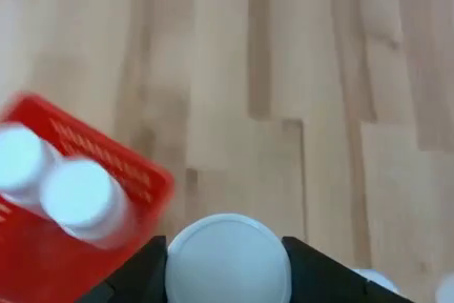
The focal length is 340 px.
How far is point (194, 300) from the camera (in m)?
0.091
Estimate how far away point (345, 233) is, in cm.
23.9
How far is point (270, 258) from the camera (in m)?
0.093
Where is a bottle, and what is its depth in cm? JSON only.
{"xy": [84, 200], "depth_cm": 17.1}
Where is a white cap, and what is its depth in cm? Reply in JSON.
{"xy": [227, 267], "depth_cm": 9.3}
